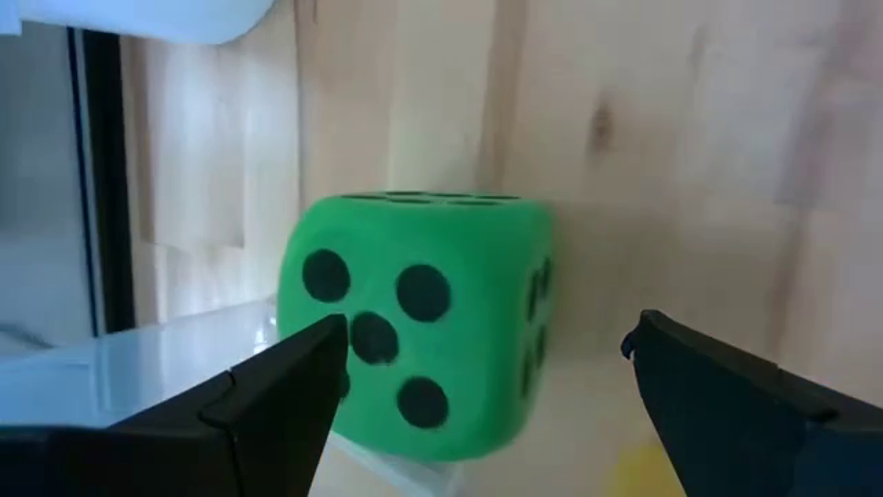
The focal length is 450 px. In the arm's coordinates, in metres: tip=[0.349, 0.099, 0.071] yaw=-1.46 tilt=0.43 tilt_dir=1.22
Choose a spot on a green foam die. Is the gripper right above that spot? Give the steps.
Green foam die: pixel (413, 338)
Where the gripper would land: (494, 322)
Offset right in the image ≈ -0.023 m
Offset up in the image ≈ -0.008 m
Image right, in the arm's axes = (cos(yaw), sin(yaw)) = (cos(-1.46), sin(-1.46)) = (0.111, -0.994)
Image up, in the arm's axes = (-sin(yaw), cos(yaw)) = (0.994, 0.111)
Move = offset right × image right + offset up × image up = -0.023 × (0.111, -0.994) + (-0.008) × (0.994, 0.111) = (-0.011, 0.022) m
Target = tip + move = (0.349, 0.099) + (-0.011, 0.022) = (0.338, 0.121) m
Distance to move = √((-0.011)² + 0.022²) = 0.025 m
Lined up (within 0.02 m)? 0.025 ≥ 0.02, so no
